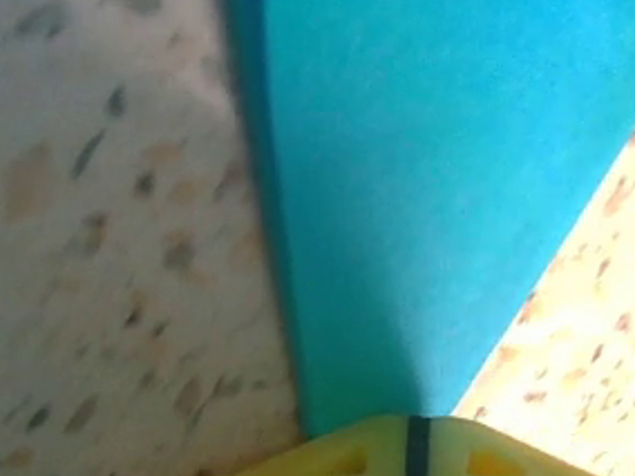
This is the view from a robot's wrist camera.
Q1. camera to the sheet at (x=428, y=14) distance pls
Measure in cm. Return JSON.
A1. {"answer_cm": 7.0}

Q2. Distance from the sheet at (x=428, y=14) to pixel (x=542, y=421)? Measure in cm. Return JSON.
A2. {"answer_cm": 6.1}

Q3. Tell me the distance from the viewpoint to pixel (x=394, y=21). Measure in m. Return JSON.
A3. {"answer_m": 0.069}

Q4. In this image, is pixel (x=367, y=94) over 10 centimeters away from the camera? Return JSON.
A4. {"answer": false}

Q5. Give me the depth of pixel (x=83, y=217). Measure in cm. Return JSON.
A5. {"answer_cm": 6.4}

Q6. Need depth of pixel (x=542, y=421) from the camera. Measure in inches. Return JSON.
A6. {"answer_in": 4.3}

